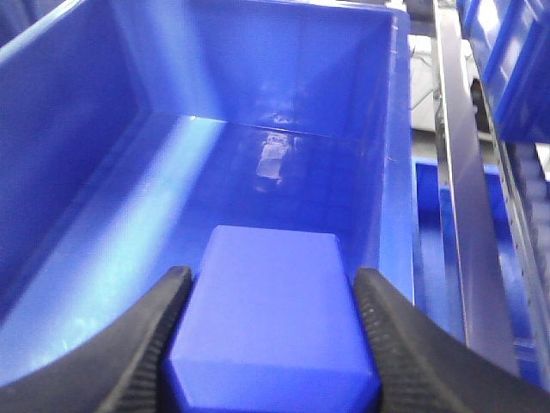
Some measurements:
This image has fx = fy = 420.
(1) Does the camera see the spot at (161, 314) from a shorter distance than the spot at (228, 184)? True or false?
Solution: true
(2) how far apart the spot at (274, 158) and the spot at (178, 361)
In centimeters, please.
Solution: Somewhere around 46.3 centimeters.
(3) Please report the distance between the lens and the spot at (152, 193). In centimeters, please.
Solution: Somewhere near 49.1 centimeters.
